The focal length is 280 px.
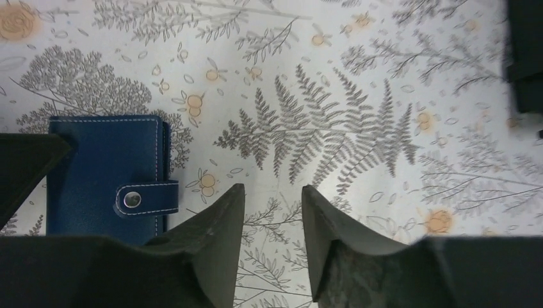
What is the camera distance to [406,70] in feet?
0.741

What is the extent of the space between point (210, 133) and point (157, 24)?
0.303ft

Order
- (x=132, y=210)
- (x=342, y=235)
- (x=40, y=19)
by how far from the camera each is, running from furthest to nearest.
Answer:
1. (x=40, y=19)
2. (x=132, y=210)
3. (x=342, y=235)

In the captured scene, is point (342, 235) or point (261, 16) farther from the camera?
point (261, 16)

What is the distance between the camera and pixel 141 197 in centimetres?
17.2

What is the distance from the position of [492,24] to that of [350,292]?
11.31 inches

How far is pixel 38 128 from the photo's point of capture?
0.195 metres

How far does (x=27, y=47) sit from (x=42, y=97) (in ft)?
0.125

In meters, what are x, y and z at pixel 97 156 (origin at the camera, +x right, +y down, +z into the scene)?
(-0.116, 0.000, 0.179)

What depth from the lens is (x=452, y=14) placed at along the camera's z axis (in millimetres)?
234

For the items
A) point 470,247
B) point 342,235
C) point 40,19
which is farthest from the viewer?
point 40,19

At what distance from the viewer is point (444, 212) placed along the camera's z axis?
21.9 cm

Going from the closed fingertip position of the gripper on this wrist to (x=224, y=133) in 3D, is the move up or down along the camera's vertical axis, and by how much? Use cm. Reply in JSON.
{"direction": "up", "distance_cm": 3.6}

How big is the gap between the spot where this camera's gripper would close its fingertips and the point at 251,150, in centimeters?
6.5

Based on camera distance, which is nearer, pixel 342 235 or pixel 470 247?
pixel 470 247

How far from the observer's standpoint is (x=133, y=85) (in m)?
0.204

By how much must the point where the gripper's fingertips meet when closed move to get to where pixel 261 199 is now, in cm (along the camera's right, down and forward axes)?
(-0.9, 1.3, 5.7)

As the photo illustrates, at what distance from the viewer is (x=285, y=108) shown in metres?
0.213

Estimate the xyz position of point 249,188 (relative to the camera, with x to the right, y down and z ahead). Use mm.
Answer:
(-18, 23, 206)

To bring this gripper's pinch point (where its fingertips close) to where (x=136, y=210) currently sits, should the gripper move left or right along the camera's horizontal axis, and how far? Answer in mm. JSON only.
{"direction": "left", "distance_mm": 84}

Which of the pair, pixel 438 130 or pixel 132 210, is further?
pixel 438 130

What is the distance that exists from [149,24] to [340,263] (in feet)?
0.725

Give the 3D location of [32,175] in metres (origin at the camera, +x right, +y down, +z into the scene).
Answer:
(-0.134, 0.010, 0.152)

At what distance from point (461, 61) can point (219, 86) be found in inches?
7.98

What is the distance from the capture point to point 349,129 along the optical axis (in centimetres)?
21.7

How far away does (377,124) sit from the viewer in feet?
0.720

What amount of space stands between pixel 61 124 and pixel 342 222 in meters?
0.188
